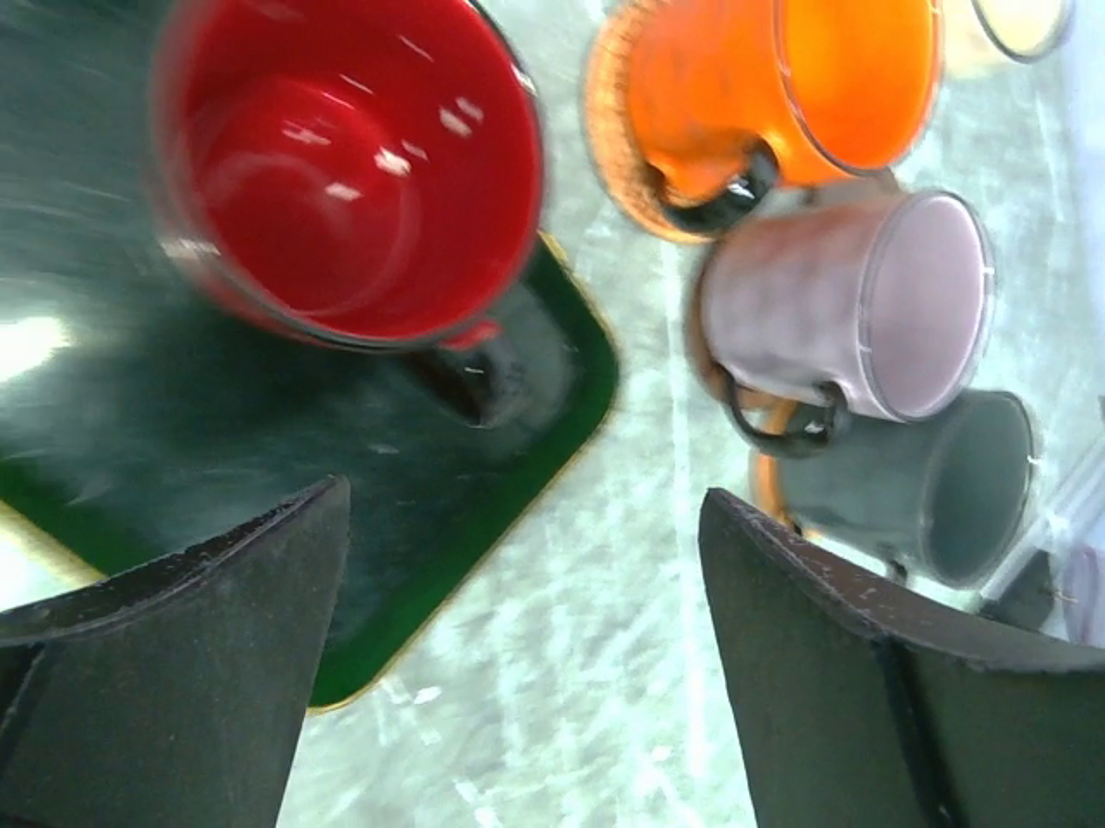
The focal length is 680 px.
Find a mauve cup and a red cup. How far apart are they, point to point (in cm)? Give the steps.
Mauve cup: at (850, 309), depth: about 24.0 cm
Red cup: at (347, 145), depth: about 20.2 cm
Difference in the image plane: about 17.3 cm
Depth difference = 24.0 - 20.2 = 3.8 cm
Distance = sqrt(difference in the image plane^2 + depth difference^2) = sqrt(17.3^2 + 3.8^2) = 17.7 cm
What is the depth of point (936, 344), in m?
0.292
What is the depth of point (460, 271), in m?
0.188
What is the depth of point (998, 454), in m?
0.317
